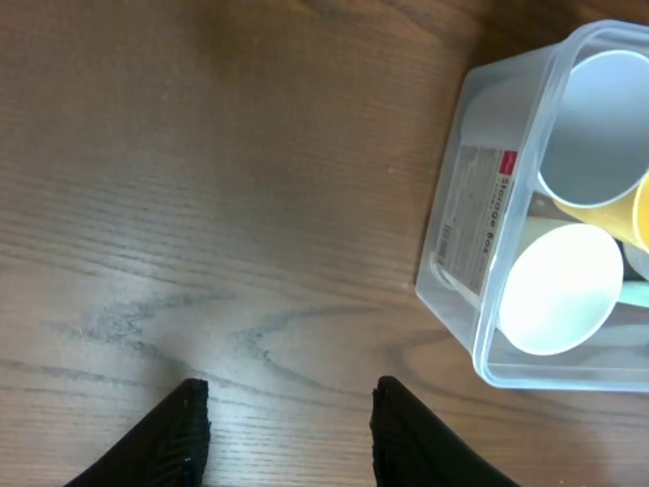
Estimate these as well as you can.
Q1. How far is the container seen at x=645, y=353 from the end effector fingertips? (in inches)
A1. The Euclidean distance from the gripper fingertips to the container is 17.4 inches.

Q2. What's the planar correction from the current tool axis to the white cup seen at x=611, y=122? (in inches)
A2. The planar move that aligns the end effector with the white cup seen at x=611, y=122 is 7.2 inches right and 1.1 inches up.

